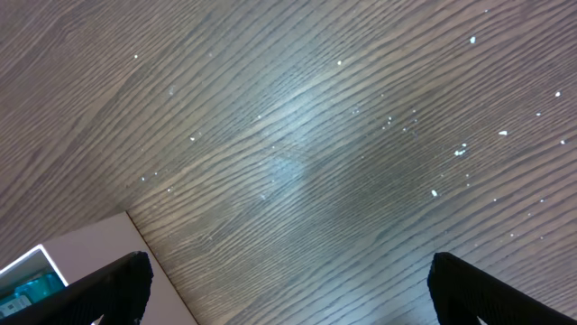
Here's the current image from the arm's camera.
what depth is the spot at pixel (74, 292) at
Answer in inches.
2.6 inches
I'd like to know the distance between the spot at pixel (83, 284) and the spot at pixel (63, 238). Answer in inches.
9.3 inches
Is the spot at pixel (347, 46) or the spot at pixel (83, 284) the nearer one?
the spot at pixel (83, 284)
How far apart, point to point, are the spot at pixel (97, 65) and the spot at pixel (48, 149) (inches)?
4.7 inches
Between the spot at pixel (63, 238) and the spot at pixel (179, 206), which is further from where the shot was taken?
the spot at pixel (179, 206)
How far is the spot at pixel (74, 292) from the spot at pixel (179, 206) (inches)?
10.6 inches
